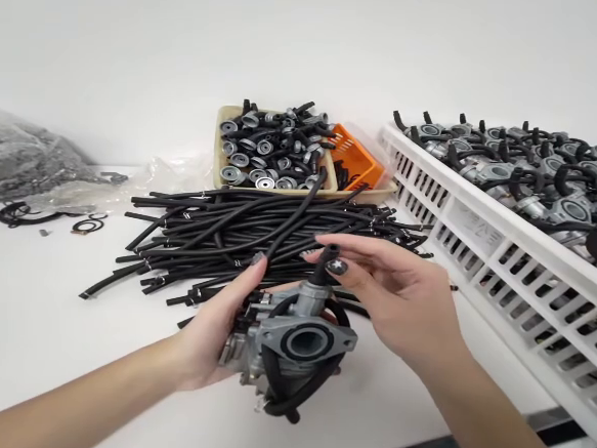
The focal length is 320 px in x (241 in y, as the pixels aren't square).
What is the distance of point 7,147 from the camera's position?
394 millimetres

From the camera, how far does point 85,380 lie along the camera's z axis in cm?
21.3

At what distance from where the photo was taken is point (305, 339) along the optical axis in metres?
0.201

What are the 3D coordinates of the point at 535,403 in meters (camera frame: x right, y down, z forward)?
(0.202, 0.200, 0.258)

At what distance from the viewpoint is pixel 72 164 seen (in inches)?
17.96

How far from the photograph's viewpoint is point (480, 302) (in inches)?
13.07

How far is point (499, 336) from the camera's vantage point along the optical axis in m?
0.304

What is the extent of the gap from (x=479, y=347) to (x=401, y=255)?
216 mm

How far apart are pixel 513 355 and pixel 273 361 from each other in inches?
9.64

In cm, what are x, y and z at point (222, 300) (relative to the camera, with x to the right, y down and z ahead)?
(-4.8, 6.5, 22.0)

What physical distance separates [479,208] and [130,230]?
0.396 m

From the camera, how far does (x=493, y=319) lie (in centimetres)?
31.6

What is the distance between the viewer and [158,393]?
22.8 centimetres

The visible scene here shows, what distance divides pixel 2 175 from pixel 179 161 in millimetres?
200

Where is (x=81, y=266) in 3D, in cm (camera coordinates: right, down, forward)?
(-20.9, 5.4, 34.6)

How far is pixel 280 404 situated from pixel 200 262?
0.615ft

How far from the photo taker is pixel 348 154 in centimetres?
53.6
